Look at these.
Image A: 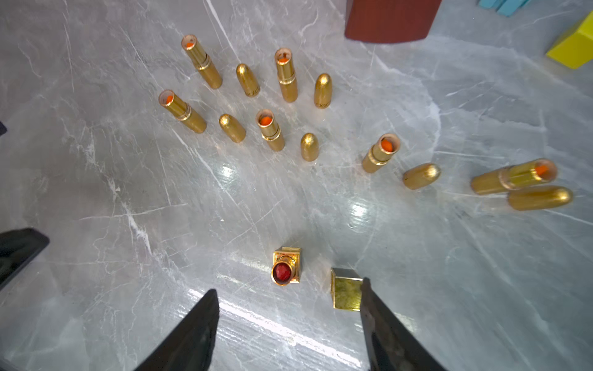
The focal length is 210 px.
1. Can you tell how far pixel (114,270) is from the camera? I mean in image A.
Its depth is about 23.2 cm.
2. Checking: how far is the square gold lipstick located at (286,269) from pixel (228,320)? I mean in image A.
About 10.1 cm.
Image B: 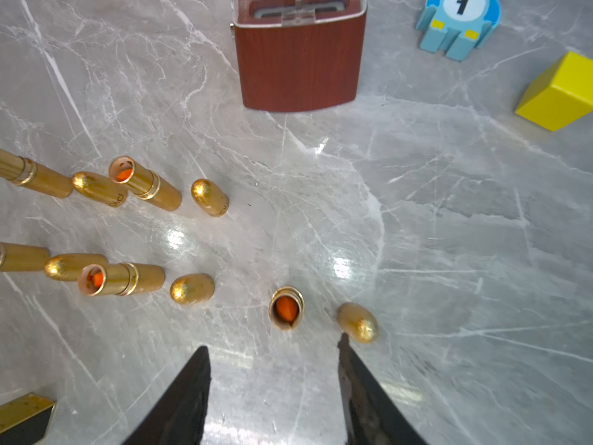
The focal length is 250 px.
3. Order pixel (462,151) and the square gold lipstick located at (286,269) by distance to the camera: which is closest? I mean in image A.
The square gold lipstick located at (286,269) is closer.
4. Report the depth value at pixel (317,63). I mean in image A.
Approximately 25.2 cm.
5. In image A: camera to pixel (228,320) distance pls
Looks like 20.8 cm.
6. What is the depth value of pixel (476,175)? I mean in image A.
The camera is 20.6 cm from pixel (476,175).
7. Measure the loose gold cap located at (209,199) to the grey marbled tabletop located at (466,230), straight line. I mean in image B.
Approximately 18.1 cm.
